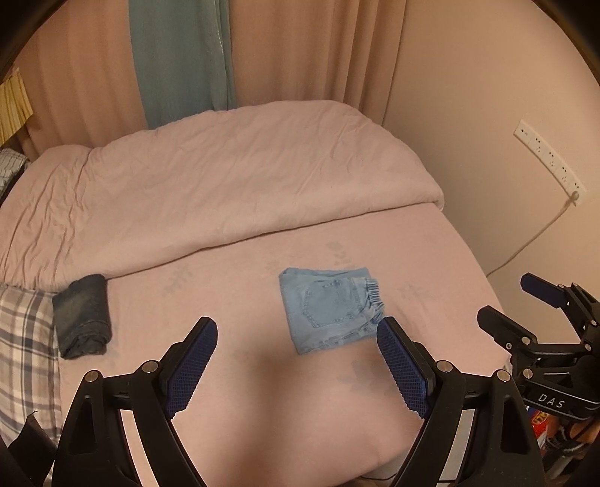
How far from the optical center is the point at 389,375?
43.7 cm

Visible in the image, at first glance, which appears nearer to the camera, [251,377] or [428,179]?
[251,377]

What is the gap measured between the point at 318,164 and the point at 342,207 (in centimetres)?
18.4

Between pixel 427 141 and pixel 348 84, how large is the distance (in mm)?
564

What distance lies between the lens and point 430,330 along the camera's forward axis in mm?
498

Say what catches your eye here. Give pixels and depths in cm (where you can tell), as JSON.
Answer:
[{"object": "plaid cloth", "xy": [26, 348]}, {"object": "rumpled pink duvet", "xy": [224, 180], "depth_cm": 65.9}, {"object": "dark rolled garment", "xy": [82, 317]}]

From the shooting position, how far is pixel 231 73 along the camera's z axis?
0.867 m

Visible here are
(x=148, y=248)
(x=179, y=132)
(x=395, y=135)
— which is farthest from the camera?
(x=395, y=135)

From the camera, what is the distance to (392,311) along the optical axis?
20.72 inches

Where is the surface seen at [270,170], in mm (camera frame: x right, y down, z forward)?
(-95, -260, 689)

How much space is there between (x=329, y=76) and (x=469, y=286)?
1.235 m

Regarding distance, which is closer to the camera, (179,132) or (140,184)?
(140,184)

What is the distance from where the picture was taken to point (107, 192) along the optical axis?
0.623 metres

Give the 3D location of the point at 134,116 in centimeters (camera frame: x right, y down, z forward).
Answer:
(-89.5, -73.8, 83.1)

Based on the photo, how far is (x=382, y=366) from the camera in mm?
449

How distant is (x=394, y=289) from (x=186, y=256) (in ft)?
1.843

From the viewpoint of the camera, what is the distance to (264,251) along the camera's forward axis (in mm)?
599

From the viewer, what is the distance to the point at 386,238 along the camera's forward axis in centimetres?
65.2
